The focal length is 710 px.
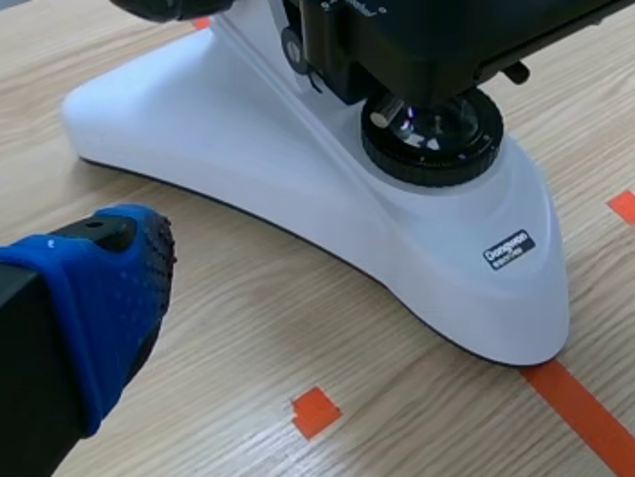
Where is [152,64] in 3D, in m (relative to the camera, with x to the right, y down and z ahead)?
(-0.091, -0.098, 0.406)

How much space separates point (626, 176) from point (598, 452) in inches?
7.04

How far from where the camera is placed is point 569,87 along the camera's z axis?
46.1 cm

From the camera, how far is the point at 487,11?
20.8 centimetres

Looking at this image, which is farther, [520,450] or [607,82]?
[607,82]

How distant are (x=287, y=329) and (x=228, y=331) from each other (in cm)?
2.9

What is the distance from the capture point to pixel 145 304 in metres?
0.113

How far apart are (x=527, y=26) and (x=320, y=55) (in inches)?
2.65

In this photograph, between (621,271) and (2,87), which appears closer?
(621,271)

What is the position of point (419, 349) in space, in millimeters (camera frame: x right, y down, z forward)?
(50, 54, 345)

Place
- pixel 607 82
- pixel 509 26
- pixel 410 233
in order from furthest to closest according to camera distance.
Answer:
pixel 607 82, pixel 410 233, pixel 509 26

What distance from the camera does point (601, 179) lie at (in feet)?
1.343

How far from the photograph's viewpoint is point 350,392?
13.08 inches

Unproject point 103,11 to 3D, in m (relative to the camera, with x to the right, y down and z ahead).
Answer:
(-0.154, -0.165, 0.530)

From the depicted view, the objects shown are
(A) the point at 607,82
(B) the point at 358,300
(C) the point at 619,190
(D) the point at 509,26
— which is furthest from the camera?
(A) the point at 607,82

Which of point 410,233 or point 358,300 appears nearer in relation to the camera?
point 410,233

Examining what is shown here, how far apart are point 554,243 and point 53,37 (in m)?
0.380

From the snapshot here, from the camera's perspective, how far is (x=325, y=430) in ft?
1.054

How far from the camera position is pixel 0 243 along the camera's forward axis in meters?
0.397

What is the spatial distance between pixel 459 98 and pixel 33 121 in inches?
10.96

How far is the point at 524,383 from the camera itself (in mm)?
330

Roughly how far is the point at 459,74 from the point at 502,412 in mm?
179

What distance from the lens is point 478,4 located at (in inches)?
8.28
